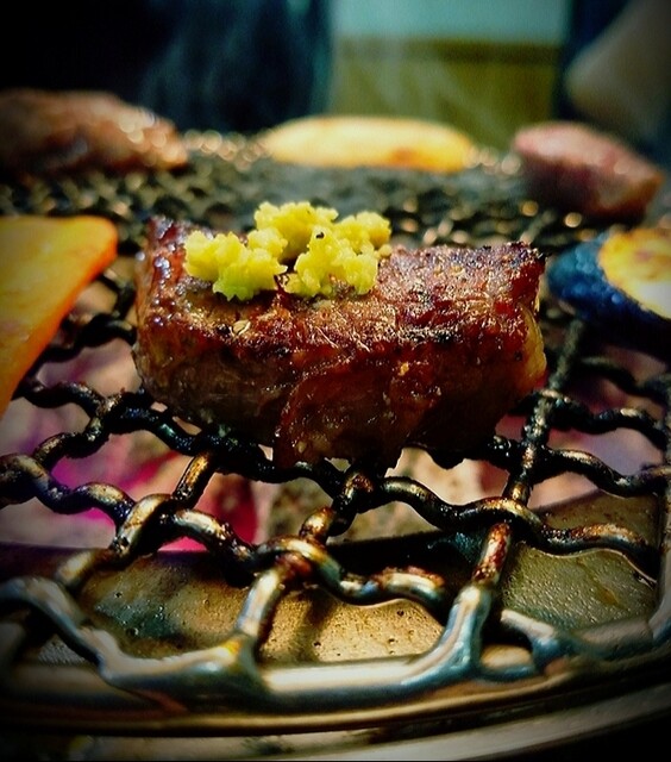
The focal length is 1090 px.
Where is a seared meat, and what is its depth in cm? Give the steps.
Location: (344, 353)
Edge pixels: (133, 353), (540, 349)
Size in pixels = √((540 − 133)² + (353 − 349)²) = 407 px
True size ≈ 5.1 cm
Depth = focal length × true size ÷ size in pixels = 1090 × 5.1 ÷ 407 = 13.7 cm
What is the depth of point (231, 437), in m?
0.14
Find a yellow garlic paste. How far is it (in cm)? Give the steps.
Location: (292, 251)
Edge pixels: (185, 263), (389, 244)
Size in pixels = √((389 − 185)² + (263 − 244)²) = 205 px
True size ≈ 2.7 cm
Depth = focal length × true size ÷ size in pixels = 1090 × 2.7 ÷ 205 = 14.4 cm
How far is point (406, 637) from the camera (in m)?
0.12
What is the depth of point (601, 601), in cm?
12.3
